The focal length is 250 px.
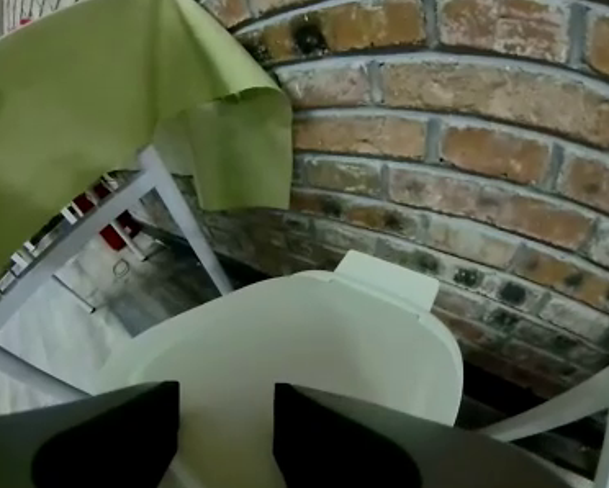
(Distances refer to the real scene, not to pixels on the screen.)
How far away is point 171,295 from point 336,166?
0.773m

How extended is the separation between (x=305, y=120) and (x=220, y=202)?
183 millimetres

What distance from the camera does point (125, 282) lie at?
2.947 ft

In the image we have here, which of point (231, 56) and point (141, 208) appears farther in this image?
point (141, 208)

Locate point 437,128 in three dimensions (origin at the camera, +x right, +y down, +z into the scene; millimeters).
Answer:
(134, -112, 235)

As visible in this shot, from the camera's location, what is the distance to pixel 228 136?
0.331m

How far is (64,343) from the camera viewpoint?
26.44 inches

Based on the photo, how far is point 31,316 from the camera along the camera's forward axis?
798 millimetres

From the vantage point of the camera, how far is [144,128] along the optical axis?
240 millimetres

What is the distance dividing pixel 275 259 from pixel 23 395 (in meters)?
1.203

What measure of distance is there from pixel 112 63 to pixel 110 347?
89.4 cm

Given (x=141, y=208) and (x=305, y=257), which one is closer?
(x=305, y=257)

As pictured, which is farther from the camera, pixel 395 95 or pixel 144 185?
pixel 144 185

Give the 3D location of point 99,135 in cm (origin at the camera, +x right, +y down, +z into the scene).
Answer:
(-20.8, -12.5, 19.5)

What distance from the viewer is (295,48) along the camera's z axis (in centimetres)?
23.9

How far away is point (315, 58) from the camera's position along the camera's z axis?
0.789ft

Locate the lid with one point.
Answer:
[352,339]

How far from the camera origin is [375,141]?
27.9 cm
